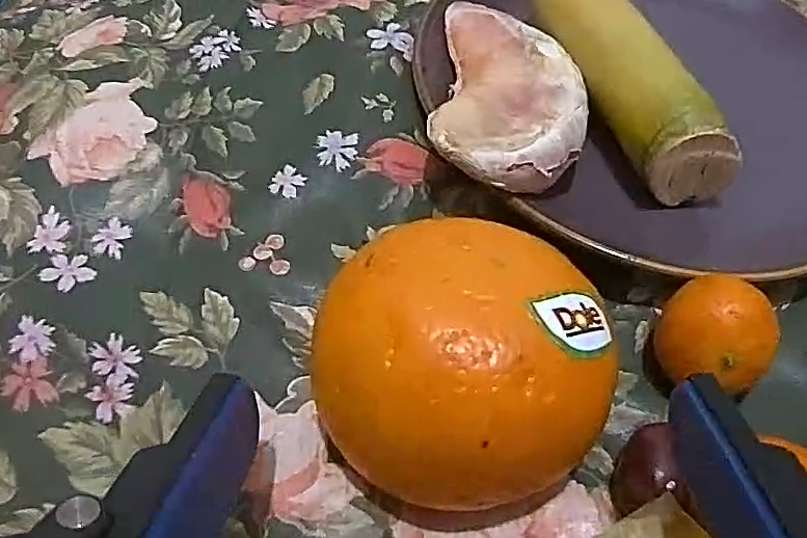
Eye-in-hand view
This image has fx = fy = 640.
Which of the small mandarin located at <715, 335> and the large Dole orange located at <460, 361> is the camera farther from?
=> small mandarin
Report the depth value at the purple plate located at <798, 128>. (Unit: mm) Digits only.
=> 231
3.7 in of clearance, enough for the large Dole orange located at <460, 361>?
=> yep
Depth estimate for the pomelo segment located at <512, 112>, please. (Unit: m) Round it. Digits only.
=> 0.19
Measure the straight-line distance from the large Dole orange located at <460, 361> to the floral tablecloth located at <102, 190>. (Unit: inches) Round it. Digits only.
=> 5
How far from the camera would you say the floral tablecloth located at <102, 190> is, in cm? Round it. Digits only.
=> 17
